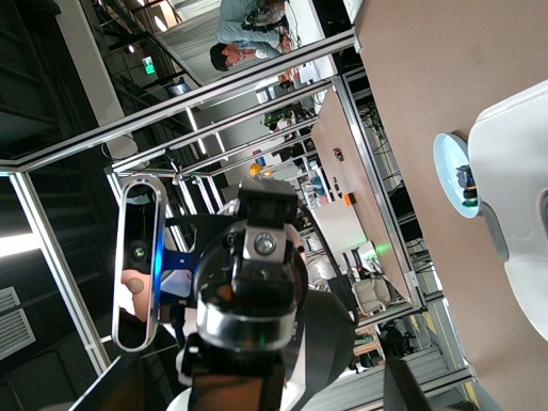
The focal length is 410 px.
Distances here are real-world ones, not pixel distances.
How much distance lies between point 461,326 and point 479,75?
90.0cm

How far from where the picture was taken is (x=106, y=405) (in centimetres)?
12.1

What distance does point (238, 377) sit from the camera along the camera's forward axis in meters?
0.15

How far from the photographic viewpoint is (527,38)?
0.49 m

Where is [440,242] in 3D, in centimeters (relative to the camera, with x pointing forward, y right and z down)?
(117.1, 48.4, 10.9)

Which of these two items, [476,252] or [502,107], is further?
[476,252]

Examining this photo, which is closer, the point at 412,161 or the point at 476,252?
the point at 476,252

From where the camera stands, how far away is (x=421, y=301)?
2016 millimetres

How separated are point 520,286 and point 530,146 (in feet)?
0.53

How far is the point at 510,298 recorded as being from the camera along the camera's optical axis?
2.674 ft

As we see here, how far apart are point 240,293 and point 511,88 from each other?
0.56m

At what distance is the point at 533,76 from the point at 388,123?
0.78m

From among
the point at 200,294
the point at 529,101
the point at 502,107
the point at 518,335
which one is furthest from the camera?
the point at 518,335

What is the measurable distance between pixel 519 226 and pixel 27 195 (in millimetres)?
1425

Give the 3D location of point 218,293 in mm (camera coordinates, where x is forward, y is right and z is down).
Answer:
(163, -22, 35)

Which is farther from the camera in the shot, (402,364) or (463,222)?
(463,222)

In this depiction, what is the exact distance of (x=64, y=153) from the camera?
1411mm

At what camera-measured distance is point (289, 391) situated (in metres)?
0.41

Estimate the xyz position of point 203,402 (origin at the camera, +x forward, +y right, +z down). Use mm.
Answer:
(142, -25, 68)

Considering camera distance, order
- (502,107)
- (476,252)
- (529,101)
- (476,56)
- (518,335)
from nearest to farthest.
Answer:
(529,101), (502,107), (476,56), (518,335), (476,252)

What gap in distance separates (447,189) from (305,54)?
2.248 ft

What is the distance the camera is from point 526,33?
1.619ft

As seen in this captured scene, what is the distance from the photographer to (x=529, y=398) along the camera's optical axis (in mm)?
894
